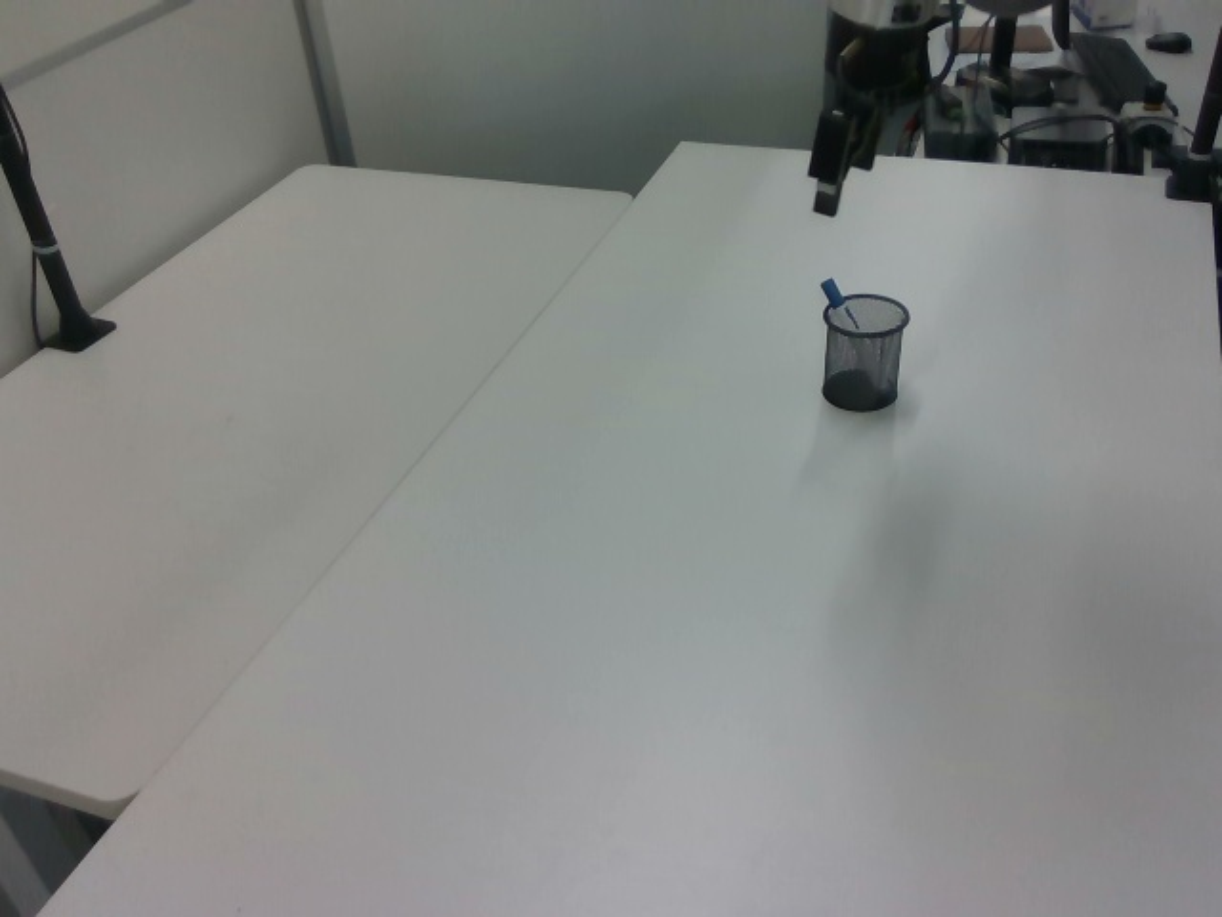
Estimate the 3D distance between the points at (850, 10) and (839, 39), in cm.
3.3
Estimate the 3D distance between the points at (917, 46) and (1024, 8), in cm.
15.1
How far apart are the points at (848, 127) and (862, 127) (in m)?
0.041
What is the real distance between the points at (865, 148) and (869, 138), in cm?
1.0
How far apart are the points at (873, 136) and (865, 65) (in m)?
0.129
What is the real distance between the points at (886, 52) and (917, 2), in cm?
4.5
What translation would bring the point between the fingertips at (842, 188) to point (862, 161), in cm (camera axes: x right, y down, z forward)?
2.2, -3.0, 2.3
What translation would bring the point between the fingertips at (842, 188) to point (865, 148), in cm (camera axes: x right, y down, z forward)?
2.4, -4.0, 1.3
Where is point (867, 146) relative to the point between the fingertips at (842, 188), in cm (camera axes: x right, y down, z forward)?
2.5, -4.1, 1.0
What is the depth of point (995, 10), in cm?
81.6
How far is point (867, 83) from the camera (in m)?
0.956
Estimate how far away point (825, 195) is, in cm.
101.6
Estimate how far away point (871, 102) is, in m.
0.992
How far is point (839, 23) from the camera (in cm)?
94.7
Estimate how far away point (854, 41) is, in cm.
94.0
